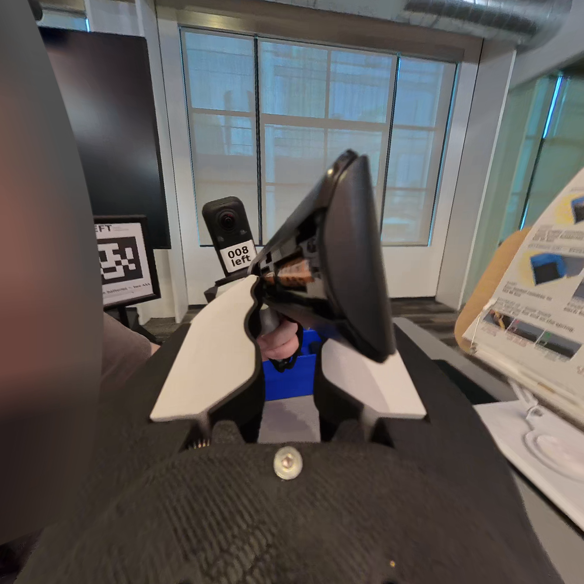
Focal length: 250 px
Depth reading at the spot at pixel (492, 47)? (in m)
2.59 m
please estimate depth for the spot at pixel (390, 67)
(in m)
2.69 m
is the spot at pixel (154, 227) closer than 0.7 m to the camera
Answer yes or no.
no
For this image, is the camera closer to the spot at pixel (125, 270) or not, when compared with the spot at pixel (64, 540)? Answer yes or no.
no
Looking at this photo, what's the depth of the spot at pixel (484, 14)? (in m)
2.01 m
